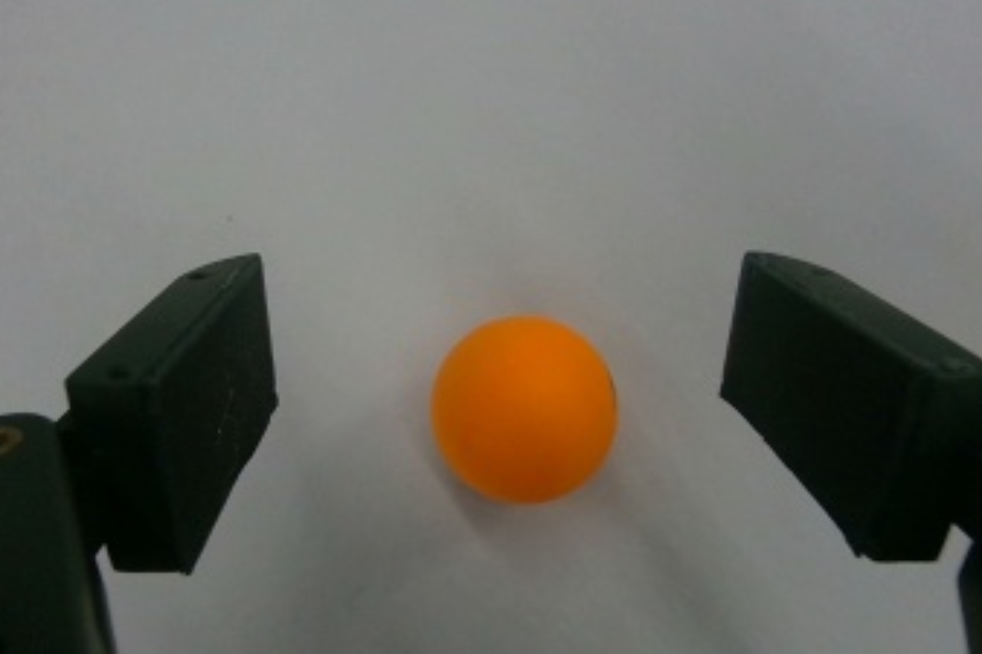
Q1. Compute the depth of the small smooth orange ball in camera coordinates.
A1. About 4.9 inches

Q2. Compared to 0.9 inches, is the small smooth orange ball wider? Return a boolean.
A2. True

